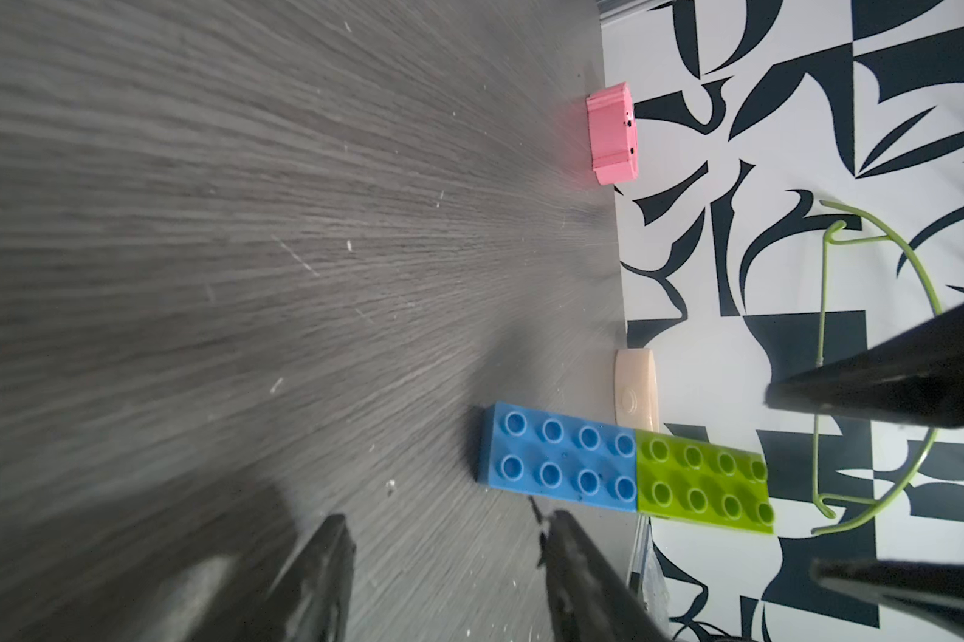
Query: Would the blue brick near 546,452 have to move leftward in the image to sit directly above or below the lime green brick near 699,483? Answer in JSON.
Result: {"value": "no"}
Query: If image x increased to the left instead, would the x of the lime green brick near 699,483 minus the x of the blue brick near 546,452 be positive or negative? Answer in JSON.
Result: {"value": "negative"}
